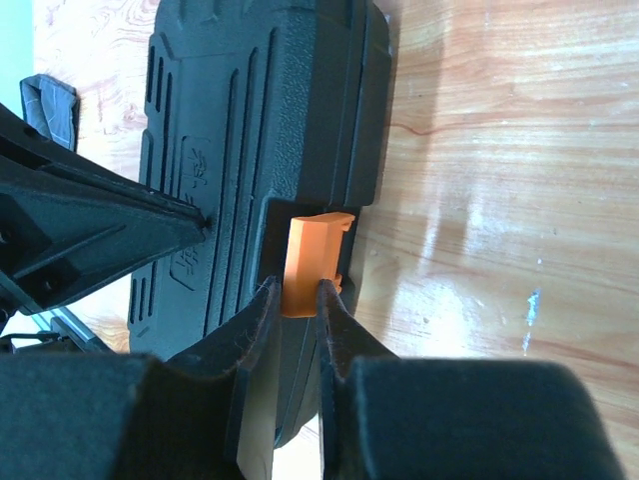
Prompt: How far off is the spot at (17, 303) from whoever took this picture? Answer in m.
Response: 0.171 metres

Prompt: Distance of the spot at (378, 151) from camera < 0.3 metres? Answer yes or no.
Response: yes

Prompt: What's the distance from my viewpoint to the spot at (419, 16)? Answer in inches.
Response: 7.2 inches

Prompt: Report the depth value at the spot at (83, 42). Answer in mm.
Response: 495 millimetres

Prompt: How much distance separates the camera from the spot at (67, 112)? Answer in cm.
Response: 50.9 centimetres

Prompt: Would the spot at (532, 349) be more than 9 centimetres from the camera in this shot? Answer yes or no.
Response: yes

